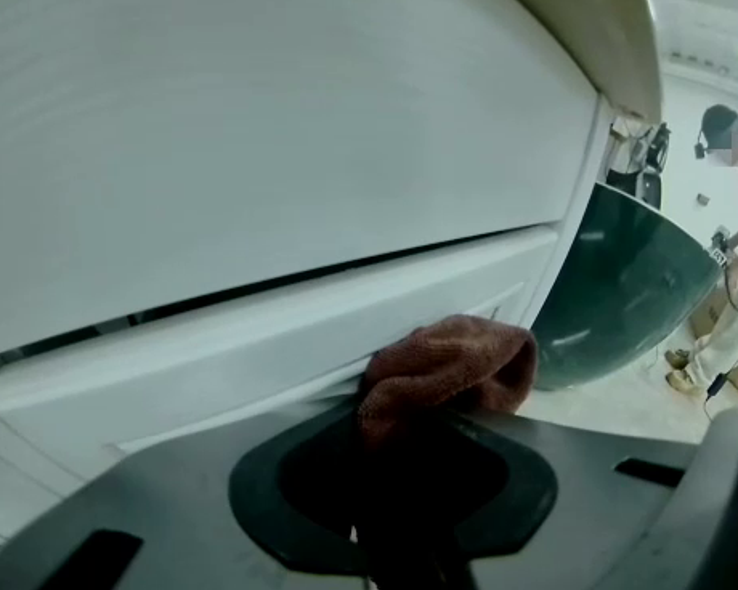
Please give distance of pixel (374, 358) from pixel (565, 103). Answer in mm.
156 millimeters

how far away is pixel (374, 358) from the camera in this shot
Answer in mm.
106 millimeters

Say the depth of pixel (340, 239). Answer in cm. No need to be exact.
6 centimeters

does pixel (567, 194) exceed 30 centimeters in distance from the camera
no

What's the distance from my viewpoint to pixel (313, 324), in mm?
75 millimeters

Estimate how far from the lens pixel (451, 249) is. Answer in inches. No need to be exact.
4 inches

